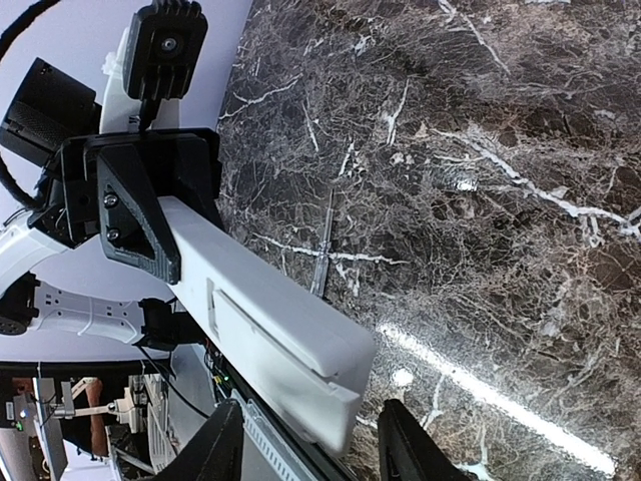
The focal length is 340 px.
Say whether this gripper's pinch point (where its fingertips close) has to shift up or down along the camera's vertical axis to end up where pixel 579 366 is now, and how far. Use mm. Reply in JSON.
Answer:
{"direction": "down", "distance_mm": 33}

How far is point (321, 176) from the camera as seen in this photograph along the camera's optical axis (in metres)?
0.401

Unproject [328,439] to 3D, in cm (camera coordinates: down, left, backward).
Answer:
(5.2, -0.5, -8.1)

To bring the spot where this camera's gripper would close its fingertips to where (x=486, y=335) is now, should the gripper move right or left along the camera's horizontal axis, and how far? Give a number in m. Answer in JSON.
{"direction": "right", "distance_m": 0.134}

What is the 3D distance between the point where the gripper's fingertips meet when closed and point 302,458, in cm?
37.6

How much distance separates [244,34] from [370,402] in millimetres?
698

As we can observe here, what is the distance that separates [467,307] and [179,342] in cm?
50.9

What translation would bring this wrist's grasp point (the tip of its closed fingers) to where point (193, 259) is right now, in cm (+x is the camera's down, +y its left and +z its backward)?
(-4.5, 4.4, -2.9)

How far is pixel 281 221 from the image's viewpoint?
45.7 cm

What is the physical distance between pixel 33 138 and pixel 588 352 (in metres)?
0.412

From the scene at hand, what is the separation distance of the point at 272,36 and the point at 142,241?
1.660 feet

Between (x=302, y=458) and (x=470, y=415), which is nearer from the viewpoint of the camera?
(x=470, y=415)

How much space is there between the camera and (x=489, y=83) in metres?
0.238

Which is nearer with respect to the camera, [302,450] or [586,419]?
[586,419]

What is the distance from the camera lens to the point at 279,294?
0.099 metres

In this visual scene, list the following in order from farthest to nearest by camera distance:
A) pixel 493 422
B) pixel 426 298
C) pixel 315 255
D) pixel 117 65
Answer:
pixel 315 255 > pixel 426 298 > pixel 493 422 > pixel 117 65

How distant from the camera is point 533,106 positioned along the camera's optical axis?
0.687 ft

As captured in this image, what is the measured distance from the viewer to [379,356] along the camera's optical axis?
315mm

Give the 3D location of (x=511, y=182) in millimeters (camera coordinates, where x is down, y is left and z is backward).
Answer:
(-44, -151, -226)

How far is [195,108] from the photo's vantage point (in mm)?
670

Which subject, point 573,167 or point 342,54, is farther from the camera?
point 342,54

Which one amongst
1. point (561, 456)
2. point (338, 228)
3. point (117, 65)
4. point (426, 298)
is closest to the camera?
point (117, 65)

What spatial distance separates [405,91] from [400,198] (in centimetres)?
10.8

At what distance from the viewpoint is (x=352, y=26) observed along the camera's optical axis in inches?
14.61

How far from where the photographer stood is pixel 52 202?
0.237 m

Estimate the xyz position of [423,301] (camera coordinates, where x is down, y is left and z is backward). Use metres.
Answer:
(0.051, -0.097, -0.283)

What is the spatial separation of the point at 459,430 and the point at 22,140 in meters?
0.410
